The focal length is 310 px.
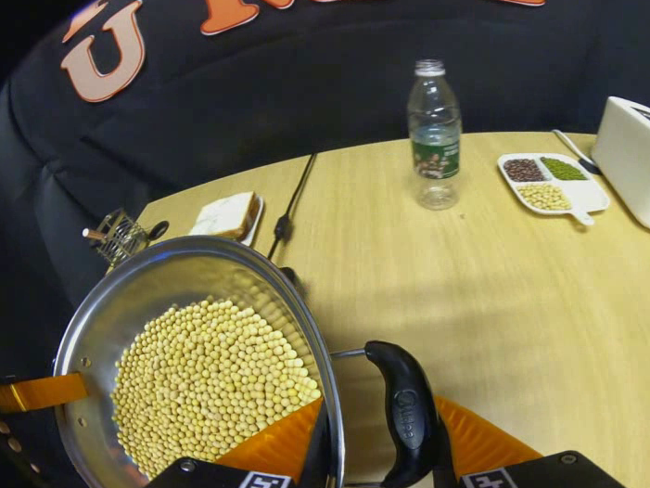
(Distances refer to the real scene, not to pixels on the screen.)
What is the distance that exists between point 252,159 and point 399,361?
570 mm

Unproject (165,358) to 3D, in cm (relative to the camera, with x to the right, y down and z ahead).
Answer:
(-14.3, 10.6, 21.3)

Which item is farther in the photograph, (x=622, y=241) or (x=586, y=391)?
(x=622, y=241)

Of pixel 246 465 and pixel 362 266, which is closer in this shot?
pixel 246 465

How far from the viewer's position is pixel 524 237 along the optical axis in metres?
0.213

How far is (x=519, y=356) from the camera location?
0.150 metres

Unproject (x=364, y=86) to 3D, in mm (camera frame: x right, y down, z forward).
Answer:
(56, -311, 446)

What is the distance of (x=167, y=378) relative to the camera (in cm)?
20.1

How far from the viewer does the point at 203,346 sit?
8.42 inches

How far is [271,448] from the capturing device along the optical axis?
0.081m

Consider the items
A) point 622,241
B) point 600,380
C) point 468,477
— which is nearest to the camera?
point 468,477

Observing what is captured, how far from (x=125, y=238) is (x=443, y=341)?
46.8cm

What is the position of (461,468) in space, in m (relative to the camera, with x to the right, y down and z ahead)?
(0.038, 0.077, 0.058)

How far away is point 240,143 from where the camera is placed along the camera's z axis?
1.844 ft

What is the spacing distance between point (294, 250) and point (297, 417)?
0.192m

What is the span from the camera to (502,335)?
16.6 centimetres

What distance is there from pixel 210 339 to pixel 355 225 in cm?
17.3

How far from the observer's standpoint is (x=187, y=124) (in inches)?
21.00

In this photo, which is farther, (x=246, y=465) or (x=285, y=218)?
(x=285, y=218)

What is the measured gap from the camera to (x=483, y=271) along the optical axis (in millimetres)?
204

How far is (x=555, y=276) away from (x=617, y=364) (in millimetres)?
95

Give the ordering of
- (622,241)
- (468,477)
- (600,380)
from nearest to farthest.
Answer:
1. (468,477)
2. (600,380)
3. (622,241)

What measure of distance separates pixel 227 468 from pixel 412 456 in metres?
0.065
